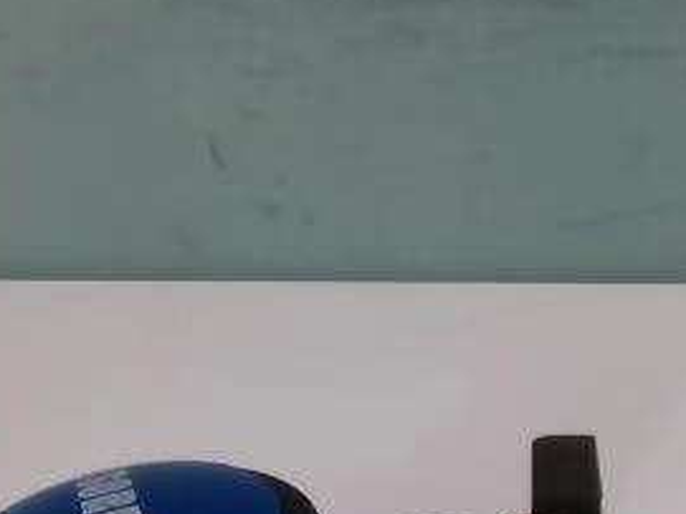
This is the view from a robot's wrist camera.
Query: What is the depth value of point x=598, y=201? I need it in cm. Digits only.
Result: 49.7
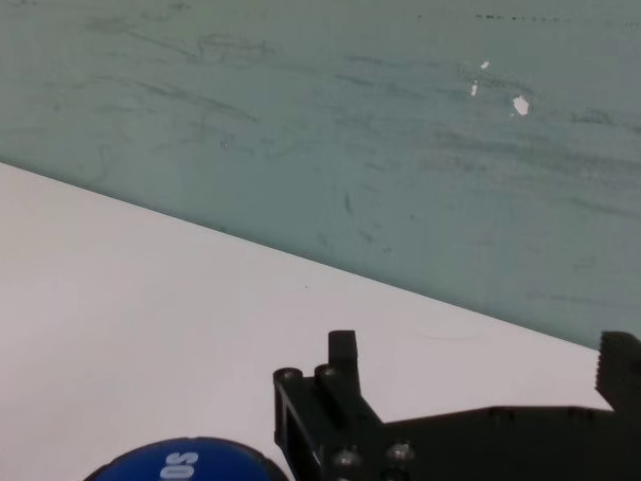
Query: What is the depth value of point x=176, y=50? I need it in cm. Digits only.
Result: 46.5
